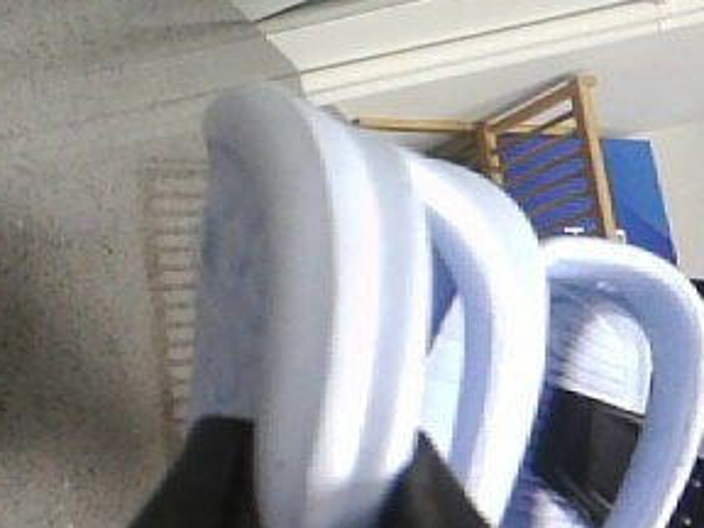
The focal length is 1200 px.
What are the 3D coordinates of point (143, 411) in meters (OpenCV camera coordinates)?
(-0.115, 0.082, 0.660)

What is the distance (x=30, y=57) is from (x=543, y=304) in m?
0.49

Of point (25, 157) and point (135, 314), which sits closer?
point (25, 157)

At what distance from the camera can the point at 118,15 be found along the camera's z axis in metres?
0.74

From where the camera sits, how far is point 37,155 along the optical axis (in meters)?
0.59

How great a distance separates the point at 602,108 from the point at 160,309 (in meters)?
0.96

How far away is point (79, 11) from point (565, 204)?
934 mm

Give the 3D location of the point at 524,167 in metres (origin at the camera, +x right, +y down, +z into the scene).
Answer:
(0.221, -0.124, 1.541)

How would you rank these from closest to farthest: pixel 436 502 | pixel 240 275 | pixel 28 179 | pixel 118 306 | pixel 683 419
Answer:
pixel 436 502, pixel 240 275, pixel 683 419, pixel 28 179, pixel 118 306

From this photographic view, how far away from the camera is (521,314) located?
6.29 inches

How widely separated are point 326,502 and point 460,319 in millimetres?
66

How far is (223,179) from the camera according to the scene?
132mm

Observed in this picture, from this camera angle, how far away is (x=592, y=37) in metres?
1.22

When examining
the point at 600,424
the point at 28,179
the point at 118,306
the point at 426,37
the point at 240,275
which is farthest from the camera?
the point at 426,37

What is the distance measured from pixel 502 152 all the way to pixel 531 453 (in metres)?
1.23

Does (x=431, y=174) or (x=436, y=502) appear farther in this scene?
(x=431, y=174)

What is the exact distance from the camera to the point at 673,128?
1.70 metres

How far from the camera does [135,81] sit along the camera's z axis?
746 millimetres

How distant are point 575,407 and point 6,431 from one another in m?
0.27

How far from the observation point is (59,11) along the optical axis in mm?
652

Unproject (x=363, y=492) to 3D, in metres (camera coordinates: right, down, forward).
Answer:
(0.001, 0.020, 0.104)

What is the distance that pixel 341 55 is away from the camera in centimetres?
119.6

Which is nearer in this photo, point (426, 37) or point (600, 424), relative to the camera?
point (600, 424)
